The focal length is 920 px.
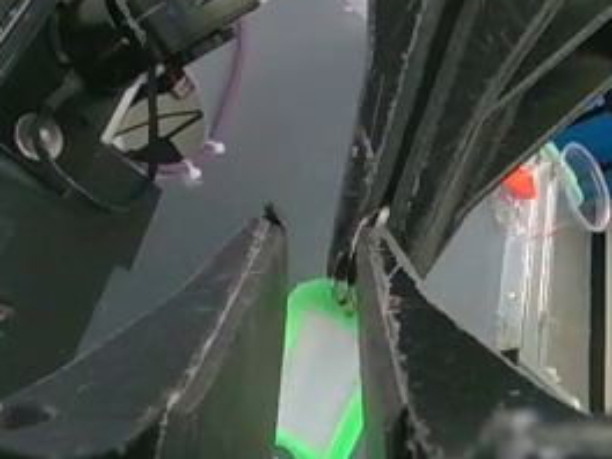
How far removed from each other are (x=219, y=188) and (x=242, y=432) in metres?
0.553

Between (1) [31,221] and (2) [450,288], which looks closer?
(1) [31,221]

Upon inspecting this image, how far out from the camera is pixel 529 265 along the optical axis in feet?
2.990

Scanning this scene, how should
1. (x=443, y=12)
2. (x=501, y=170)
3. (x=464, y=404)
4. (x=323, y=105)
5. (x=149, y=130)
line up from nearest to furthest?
(x=464, y=404), (x=443, y=12), (x=501, y=170), (x=149, y=130), (x=323, y=105)

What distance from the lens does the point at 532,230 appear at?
3.074ft

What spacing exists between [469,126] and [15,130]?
0.423m

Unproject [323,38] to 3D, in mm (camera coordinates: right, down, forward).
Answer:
(16, -168, 791)

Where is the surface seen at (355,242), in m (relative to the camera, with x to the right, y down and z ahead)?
(0.008, 0.002, 0.152)

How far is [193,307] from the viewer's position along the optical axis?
0.349ft

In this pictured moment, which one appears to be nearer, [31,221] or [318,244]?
[31,221]

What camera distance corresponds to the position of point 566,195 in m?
0.942

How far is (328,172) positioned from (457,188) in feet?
1.909

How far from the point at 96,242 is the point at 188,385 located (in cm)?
48.4

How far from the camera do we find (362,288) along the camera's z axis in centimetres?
11.8

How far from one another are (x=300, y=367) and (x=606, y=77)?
90 mm

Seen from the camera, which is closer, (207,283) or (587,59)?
(207,283)

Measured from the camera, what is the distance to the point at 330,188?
0.739 m

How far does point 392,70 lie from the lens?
0.152m

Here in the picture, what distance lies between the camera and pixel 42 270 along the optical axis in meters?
0.524

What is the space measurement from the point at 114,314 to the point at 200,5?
0.193 metres

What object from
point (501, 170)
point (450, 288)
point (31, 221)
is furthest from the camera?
point (450, 288)

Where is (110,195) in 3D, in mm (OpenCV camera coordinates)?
(-120, -22, 566)

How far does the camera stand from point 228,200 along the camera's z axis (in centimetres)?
65.1
